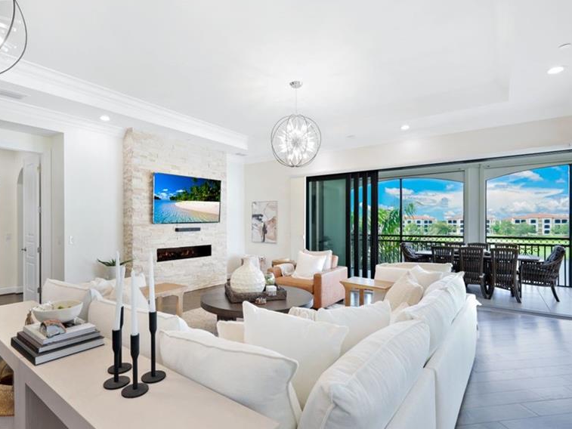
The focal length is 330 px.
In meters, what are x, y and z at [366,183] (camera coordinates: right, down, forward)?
(1.57, -0.59, 6.52)

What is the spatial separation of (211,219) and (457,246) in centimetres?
457

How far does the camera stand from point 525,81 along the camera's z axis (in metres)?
3.67

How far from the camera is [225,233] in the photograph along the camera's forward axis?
6866mm

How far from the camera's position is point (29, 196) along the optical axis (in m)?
4.95

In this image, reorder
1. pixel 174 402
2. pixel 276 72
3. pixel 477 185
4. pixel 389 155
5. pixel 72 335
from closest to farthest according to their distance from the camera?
pixel 174 402, pixel 72 335, pixel 276 72, pixel 389 155, pixel 477 185

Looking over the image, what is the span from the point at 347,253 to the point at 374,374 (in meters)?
5.69

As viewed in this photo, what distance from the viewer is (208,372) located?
3.48 feet

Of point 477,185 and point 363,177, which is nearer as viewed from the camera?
point 363,177

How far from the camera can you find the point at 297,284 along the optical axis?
4921 mm

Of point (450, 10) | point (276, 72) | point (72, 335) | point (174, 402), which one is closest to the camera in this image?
point (174, 402)

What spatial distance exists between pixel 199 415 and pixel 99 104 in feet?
14.6

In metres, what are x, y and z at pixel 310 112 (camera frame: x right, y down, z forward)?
(0.36, -1.53, 4.98)

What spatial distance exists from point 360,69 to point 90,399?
3.72 m

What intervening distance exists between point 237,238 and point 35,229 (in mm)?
3920

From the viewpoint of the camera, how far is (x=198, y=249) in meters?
6.35

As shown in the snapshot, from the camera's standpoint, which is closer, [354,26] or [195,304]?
[354,26]

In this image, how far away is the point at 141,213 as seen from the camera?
5.32 metres

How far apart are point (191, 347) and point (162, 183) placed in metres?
4.84

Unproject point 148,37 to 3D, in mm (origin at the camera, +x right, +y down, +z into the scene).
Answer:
(-1251, -1599, 2974)

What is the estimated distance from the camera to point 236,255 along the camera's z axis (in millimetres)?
7669

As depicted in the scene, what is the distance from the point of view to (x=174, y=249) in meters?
5.87

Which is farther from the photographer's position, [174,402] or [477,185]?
[477,185]
